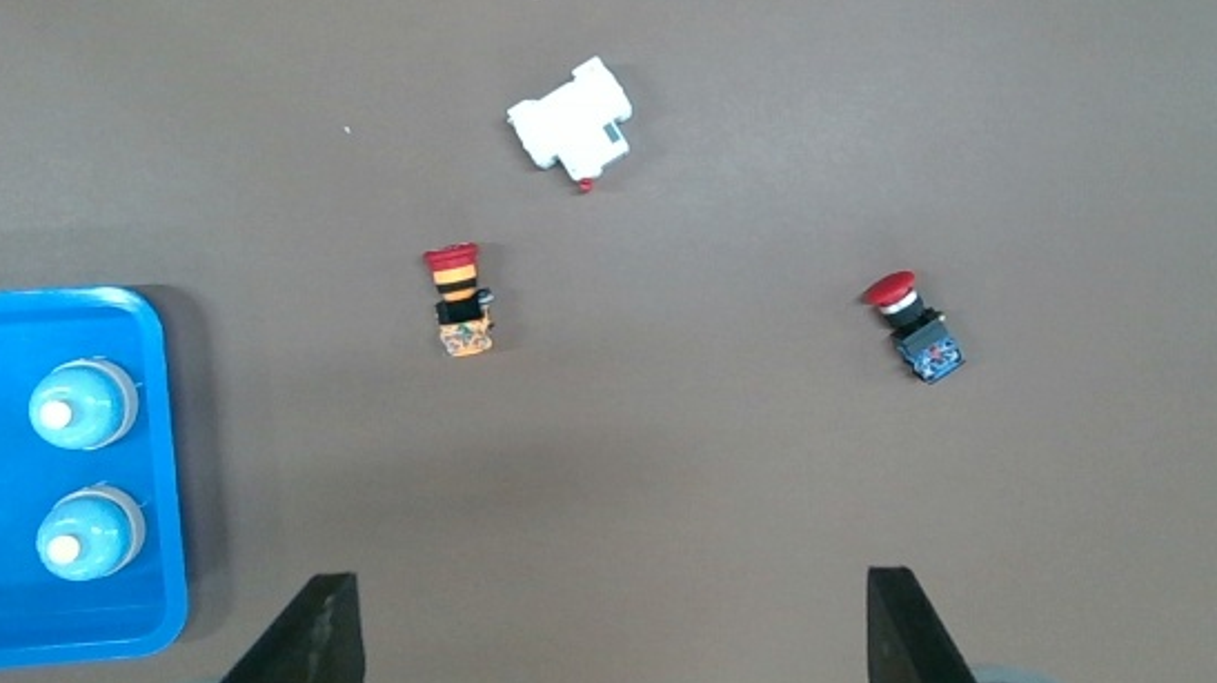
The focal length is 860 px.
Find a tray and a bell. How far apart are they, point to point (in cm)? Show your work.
Tray: at (5, 481), depth ≈ 62.1 cm
Bell: at (81, 403), depth ≈ 58.2 cm
Gap across the image ≈ 10.3 cm
Depth gap = 62.1 - 58.2 = 3.9 cm
Straight-line distance = √(gap across the image² + depth gap²) = √(10.3² + 3.9²) = 11.0 cm
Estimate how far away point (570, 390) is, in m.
0.636
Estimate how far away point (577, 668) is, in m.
0.646
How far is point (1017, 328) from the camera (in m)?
0.645
